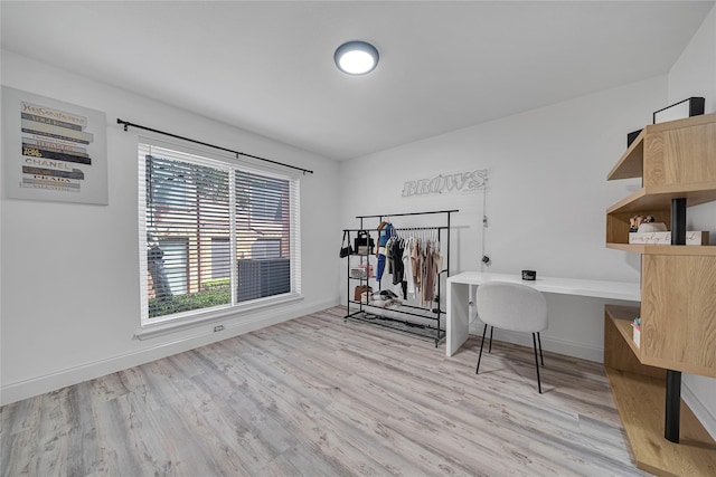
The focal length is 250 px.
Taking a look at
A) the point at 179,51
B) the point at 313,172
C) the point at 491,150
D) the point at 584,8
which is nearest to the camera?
the point at 584,8

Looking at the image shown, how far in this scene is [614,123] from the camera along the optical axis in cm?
228

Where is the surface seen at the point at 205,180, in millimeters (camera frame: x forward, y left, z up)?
(2900, 1766, 673)

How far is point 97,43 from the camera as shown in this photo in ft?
5.70

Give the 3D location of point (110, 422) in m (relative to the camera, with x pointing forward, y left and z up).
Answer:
(1.64, 1.62, -1.20)

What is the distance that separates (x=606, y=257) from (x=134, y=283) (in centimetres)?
440

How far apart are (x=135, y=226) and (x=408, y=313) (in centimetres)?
314

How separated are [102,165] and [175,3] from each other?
1568mm

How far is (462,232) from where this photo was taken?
3.12 m

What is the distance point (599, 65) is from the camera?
1.97m

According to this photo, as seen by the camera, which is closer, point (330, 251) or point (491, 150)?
point (491, 150)

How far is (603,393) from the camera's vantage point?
1865 mm

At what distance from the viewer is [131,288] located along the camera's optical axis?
235cm

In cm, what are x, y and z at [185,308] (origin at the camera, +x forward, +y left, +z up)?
(279, 192, -78)

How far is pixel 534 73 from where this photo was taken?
2062 millimetres

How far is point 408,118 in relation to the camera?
9.43 feet

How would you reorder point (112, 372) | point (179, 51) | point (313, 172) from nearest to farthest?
point (179, 51) < point (112, 372) < point (313, 172)

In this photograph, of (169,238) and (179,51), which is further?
(169,238)

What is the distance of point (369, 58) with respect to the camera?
1.83 meters

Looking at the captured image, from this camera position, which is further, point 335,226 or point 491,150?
point 335,226

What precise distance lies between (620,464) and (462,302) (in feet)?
5.07

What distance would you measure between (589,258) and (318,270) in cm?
336

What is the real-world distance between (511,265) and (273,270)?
10.1 feet
